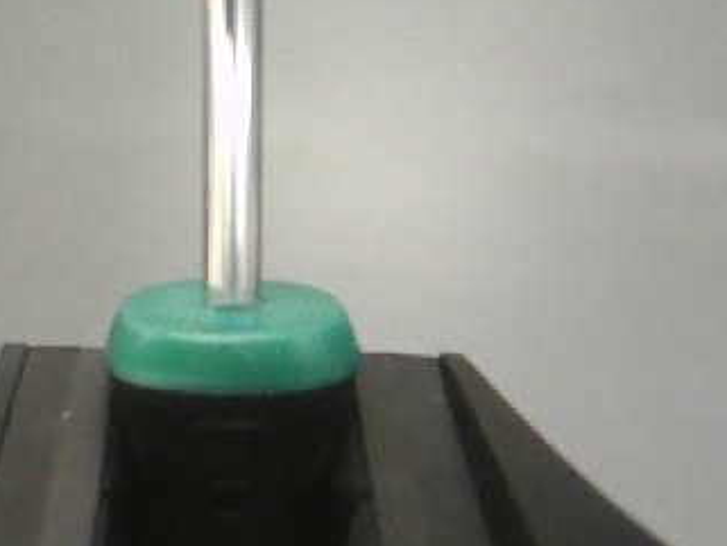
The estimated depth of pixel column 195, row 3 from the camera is 5.7 feet.
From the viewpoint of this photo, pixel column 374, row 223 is 5.1 feet away.
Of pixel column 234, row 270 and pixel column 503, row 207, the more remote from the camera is pixel column 503, row 207.
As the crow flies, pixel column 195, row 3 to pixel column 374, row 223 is 1.6 feet.
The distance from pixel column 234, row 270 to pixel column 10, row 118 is 5.4 feet.
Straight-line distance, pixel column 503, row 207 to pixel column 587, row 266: 0.5 feet.
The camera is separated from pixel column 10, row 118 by 5.4 feet.
